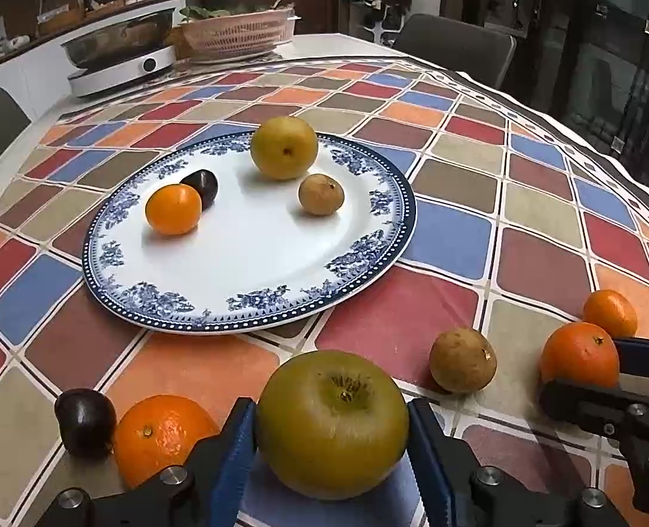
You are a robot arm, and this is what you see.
range to the surface at (436,410) (millimeters) = 137
the surface at (546,126) camera distance (millimeters) = 429
the surface at (343,369) z-depth (millimeters) = 107
the surface at (311,450) distance from lens (millimeters) = 89
how much farther the surface at (500,251) is than the surface at (308,295) (millimeters) = 45
measured depth of the surface at (441,403) (millimeters) = 139
